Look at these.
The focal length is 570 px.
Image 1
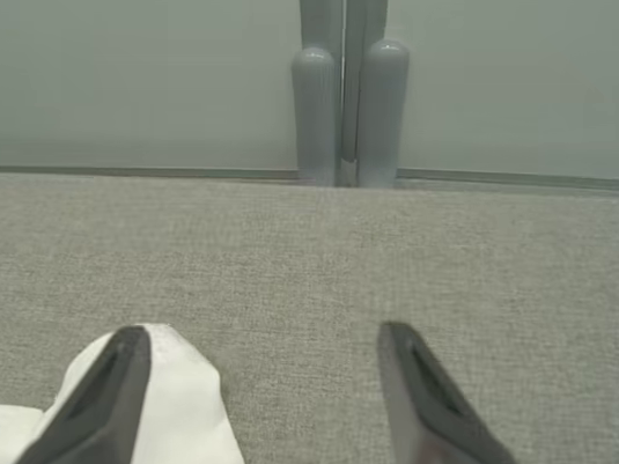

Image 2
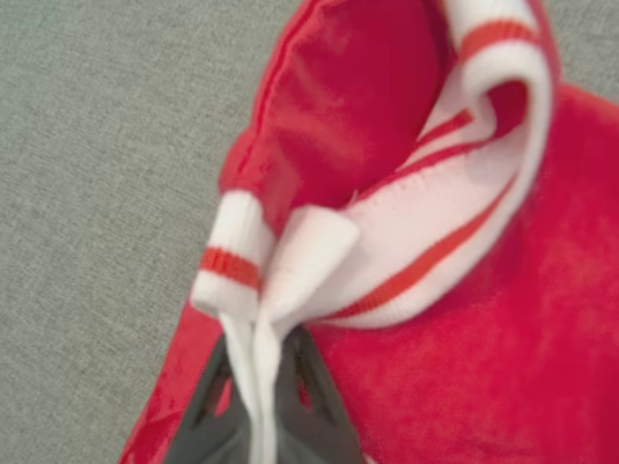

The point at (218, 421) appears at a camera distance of 7.5 cm.
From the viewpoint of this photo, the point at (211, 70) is 19.7 cm away.
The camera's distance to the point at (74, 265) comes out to 18.5 cm.
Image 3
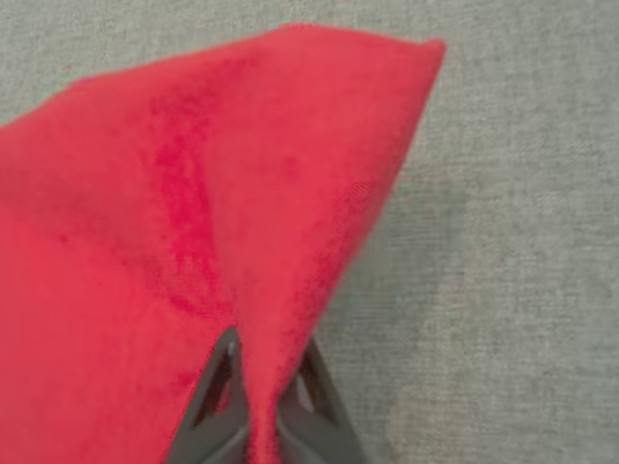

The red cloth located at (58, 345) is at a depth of 13.8 cm.
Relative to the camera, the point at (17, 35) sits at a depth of 22.6 cm.
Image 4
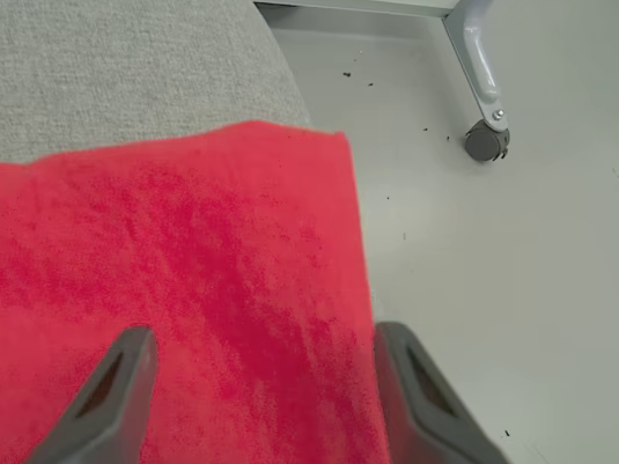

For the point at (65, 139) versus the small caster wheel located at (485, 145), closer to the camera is the point at (65, 139).
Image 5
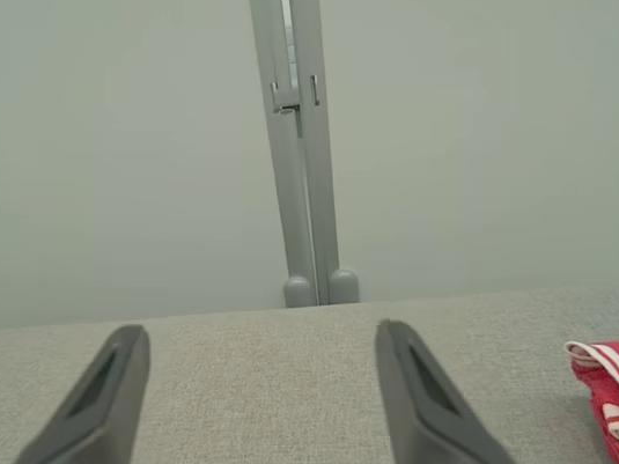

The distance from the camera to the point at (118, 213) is 77.5 cm.
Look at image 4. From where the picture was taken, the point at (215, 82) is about 26.9 cm away.
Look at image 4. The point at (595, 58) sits 114.4 cm from the camera.
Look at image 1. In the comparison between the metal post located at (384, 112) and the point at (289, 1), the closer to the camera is the point at (289, 1).
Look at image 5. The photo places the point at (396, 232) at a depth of 79.1 cm.
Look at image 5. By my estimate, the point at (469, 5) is 68.3 cm from the camera.
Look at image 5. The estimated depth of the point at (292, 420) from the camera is 34.3 cm.
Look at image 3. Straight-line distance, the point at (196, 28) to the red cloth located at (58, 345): 12.0 cm.
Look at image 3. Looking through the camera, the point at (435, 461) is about 12.7 cm away.
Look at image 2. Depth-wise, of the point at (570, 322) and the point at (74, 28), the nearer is the point at (570, 322).
